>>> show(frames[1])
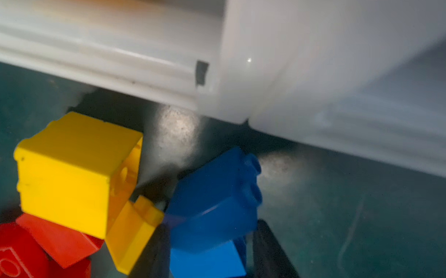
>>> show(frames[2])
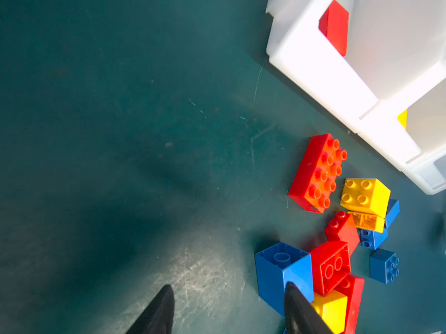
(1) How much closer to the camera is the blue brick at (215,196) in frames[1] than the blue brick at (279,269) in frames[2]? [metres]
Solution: 0.028 m
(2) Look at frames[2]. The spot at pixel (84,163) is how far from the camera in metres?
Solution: 0.099 m
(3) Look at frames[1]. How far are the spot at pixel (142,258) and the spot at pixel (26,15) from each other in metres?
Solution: 0.072 m
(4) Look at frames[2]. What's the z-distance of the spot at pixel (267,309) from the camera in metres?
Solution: 0.159 m
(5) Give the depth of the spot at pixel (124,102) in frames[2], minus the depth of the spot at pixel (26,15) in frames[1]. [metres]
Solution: 0.051 m
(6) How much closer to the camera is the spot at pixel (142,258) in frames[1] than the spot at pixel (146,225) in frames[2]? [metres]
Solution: 0.034 m
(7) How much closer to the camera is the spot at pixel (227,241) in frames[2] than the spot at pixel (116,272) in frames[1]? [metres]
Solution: 0.031 m
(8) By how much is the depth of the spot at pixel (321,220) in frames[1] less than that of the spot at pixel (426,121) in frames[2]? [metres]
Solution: 0.086 m
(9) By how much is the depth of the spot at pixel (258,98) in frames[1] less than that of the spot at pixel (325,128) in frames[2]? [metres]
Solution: 0.138 m
